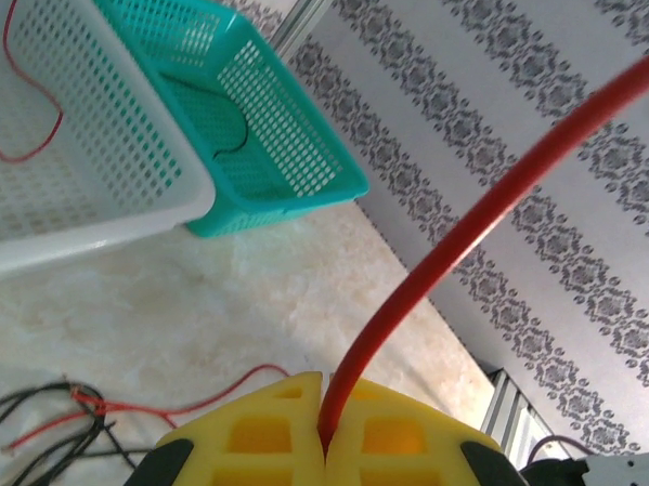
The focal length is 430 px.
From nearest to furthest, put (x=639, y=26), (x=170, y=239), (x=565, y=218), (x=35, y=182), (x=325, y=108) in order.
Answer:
1. (x=35, y=182)
2. (x=170, y=239)
3. (x=639, y=26)
4. (x=565, y=218)
5. (x=325, y=108)

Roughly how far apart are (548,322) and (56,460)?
2.255ft

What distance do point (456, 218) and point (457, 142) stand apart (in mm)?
128

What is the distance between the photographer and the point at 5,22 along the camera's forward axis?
1.382 ft

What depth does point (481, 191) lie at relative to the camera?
708 mm

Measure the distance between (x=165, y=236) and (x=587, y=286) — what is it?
2.022ft

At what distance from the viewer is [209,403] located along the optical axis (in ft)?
1.203

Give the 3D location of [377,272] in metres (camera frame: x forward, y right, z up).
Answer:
(0.671, 0.083, -0.046)

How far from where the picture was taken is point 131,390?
330 mm

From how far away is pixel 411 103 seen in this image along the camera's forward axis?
737 mm

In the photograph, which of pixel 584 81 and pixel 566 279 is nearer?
pixel 584 81

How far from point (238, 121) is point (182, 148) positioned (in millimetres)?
291

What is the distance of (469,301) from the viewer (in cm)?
75.8

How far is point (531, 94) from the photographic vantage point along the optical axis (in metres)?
0.638

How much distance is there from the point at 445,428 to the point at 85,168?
0.432m

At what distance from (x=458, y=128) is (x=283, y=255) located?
37.9 cm

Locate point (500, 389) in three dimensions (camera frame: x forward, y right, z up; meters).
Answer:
(0.708, 0.292, -0.243)

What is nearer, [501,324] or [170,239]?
[170,239]

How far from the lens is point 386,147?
0.778 metres

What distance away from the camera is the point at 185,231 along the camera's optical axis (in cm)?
46.1

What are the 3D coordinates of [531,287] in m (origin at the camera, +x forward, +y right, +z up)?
(0.699, 0.340, -0.073)

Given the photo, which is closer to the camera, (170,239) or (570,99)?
(170,239)

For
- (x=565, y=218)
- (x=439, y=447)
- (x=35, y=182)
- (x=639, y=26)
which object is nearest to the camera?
(x=439, y=447)
